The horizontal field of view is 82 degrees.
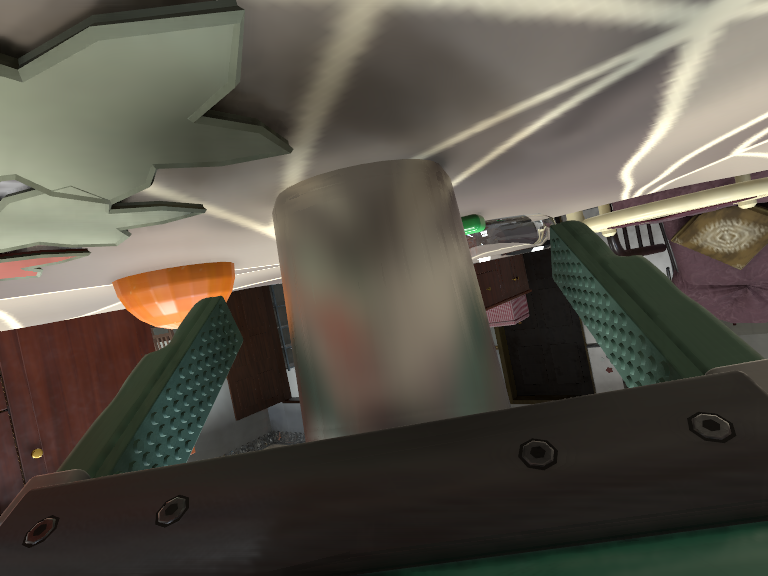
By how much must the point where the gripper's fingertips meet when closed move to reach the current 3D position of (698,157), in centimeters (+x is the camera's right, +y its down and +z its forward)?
(16.4, -6.8, 8.0)

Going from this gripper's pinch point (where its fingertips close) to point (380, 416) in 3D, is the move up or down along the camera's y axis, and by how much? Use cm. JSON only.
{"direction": "down", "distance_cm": 3.2}

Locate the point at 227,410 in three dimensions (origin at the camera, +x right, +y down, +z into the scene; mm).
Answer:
(-2380, 1863, 6771)

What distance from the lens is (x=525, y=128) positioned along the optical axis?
11.2 cm

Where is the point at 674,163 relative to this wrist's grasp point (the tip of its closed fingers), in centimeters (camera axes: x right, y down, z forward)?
(15.4, -6.6, 8.5)

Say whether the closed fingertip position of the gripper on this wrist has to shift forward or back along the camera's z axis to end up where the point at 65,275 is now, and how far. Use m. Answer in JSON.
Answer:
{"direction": "forward", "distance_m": 0.042}

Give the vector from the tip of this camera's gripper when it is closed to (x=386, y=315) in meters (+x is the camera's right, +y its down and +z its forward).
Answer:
(0.000, 0.007, -0.042)

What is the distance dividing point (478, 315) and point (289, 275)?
2.11 inches

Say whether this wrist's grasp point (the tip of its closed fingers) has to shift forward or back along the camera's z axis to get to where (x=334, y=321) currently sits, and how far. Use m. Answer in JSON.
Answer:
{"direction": "back", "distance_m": 0.039}

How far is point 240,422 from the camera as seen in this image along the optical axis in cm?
691.3

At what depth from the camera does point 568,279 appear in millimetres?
131

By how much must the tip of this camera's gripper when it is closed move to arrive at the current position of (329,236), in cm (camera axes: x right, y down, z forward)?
(-1.4, -1.2, -4.0)

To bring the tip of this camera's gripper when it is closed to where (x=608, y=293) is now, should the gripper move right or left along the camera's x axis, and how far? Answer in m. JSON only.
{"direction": "right", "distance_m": 0.052}

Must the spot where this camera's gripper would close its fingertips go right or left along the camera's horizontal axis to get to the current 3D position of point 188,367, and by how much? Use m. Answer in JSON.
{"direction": "left", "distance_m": 0.056}

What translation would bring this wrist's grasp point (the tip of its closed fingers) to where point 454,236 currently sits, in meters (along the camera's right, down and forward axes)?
(0.019, -0.014, -0.030)

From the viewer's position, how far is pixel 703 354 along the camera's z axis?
0.262ft

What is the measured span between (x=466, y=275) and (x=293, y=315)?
0.05m

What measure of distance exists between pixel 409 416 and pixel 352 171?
6.3cm

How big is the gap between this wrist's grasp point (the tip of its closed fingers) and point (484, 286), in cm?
308.2

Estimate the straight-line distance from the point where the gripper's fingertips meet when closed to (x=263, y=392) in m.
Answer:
7.01
